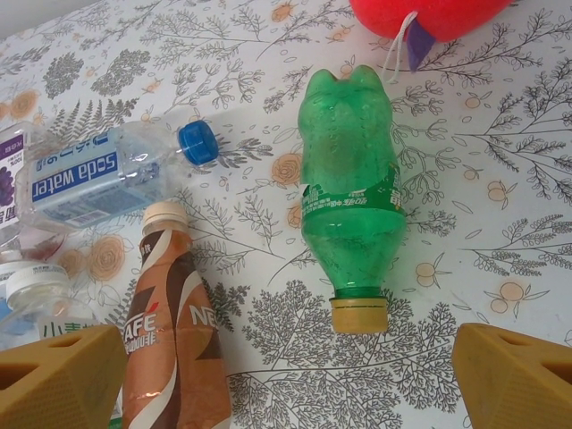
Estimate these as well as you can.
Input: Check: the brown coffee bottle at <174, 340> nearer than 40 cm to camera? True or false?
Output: True.
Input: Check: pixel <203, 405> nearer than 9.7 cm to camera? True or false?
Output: False.
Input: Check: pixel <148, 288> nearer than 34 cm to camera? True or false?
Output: True.
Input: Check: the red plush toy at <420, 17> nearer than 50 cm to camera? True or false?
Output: True.
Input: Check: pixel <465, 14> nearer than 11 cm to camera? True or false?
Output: False.
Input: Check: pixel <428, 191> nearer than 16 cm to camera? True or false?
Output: False.
